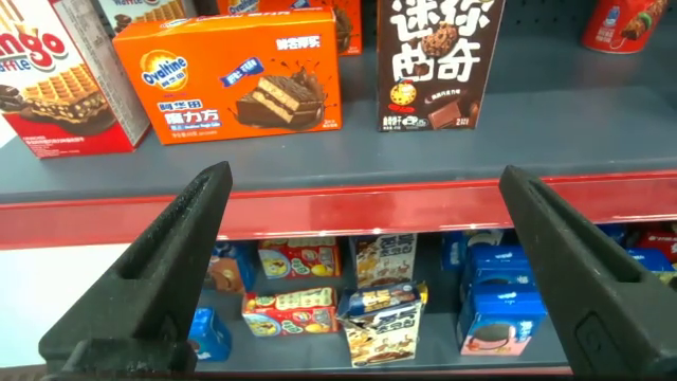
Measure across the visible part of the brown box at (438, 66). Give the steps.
True size ≈ 9.1 cm
Opposite edges: (378, 66), (490, 66)
Size in pixels = 490 - 378 = 112 px
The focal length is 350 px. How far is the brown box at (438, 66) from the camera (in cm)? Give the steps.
Depth = focal length × true size / size in pixels = 350 × 9.1 / 112 = 28.4 cm
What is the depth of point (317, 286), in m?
0.68
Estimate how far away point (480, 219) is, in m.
0.28
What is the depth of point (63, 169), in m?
0.33
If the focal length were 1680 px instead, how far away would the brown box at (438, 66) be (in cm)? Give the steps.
Depth = focal length × true size / size in pixels = 1680 × 9.1 / 112 = 136.5 cm
